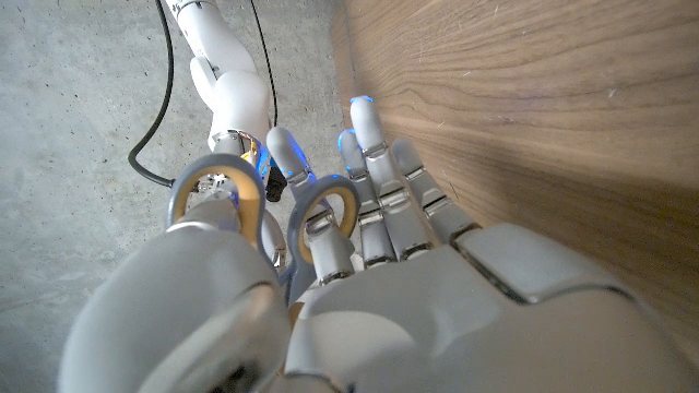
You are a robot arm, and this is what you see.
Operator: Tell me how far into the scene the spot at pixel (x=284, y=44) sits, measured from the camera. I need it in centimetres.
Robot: About 69.7 centimetres
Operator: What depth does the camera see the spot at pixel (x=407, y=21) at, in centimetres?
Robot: About 28.1 centimetres
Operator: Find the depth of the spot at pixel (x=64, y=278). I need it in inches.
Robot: About 31.6 inches
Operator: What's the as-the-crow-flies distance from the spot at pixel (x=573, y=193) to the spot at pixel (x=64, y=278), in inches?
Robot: About 49.8 inches
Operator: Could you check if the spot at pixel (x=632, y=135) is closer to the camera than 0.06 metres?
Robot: No
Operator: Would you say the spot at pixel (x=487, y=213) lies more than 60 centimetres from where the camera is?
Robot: No
